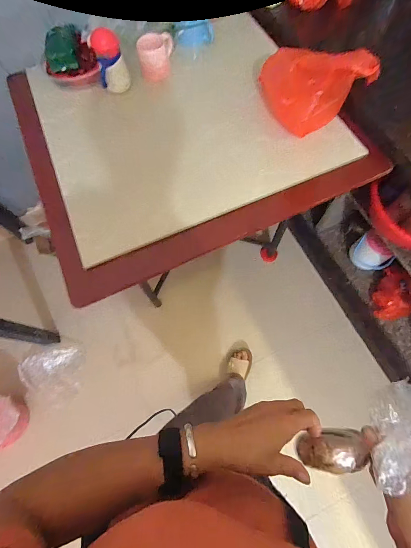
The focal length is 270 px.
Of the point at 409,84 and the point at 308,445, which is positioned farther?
the point at 409,84

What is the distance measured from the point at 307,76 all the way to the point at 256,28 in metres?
0.387

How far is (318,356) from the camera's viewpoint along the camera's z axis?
1.362 meters

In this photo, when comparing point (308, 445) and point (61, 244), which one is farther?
point (61, 244)

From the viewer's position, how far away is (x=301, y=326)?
1404 mm

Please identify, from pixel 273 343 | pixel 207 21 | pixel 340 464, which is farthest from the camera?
pixel 273 343

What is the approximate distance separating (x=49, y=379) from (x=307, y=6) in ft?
5.629

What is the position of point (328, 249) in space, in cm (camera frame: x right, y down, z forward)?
(60.8, -12.3, 134.6)

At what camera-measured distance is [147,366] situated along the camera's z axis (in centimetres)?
135.6

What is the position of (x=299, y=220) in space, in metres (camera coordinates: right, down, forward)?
(0.482, -0.272, 1.385)

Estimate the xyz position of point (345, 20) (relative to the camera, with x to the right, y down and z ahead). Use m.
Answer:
(0.467, -0.847, 0.909)

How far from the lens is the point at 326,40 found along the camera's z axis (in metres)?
0.940

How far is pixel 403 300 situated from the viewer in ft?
3.704

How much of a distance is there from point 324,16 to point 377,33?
0.254 metres

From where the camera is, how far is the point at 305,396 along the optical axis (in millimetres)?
1345

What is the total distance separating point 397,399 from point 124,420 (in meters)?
1.205

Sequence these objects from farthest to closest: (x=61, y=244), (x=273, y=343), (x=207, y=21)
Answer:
(x=273, y=343) > (x=207, y=21) > (x=61, y=244)

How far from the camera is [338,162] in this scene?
2.373 feet

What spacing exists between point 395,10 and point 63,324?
1.847 meters

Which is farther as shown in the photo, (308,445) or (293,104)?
(293,104)

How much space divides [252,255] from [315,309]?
1.401 feet

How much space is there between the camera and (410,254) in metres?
0.919

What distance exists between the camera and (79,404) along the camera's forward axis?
4.051 ft
